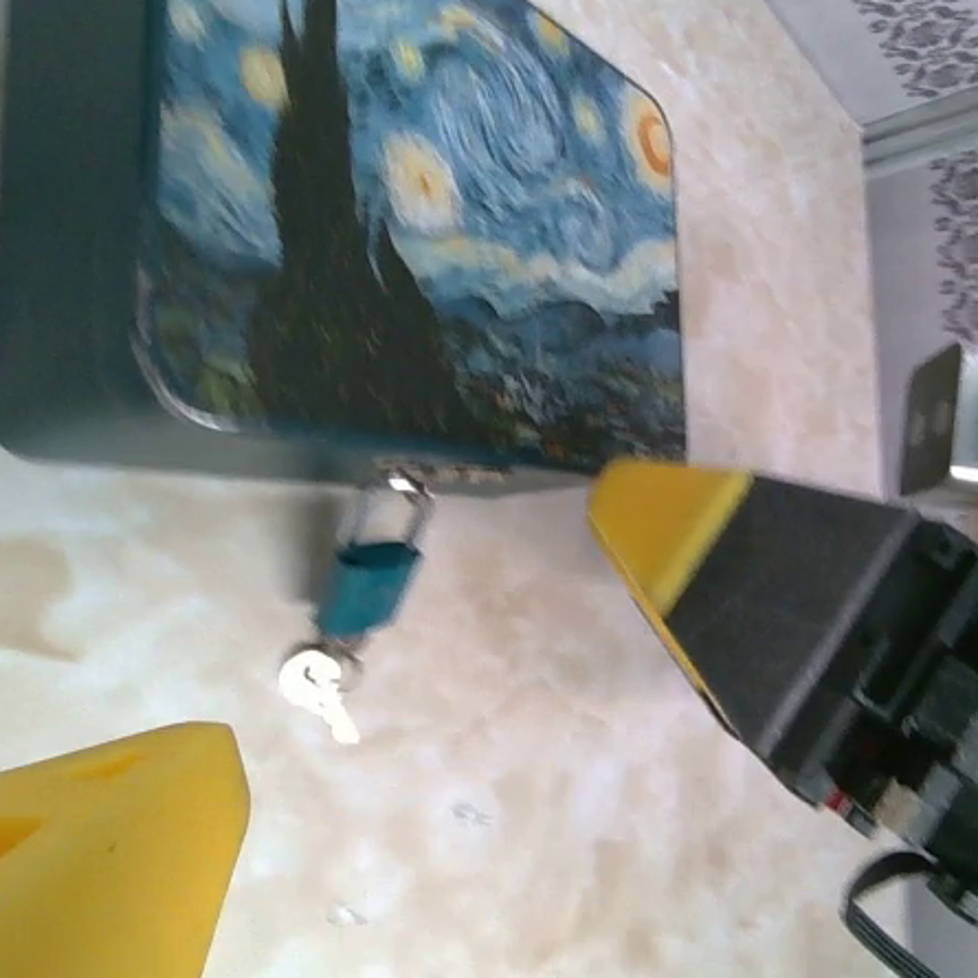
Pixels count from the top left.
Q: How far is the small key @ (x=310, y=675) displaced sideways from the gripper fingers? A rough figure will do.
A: left: 9 centimeters
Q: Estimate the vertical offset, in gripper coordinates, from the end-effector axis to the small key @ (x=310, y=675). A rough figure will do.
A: down: 9 centimeters
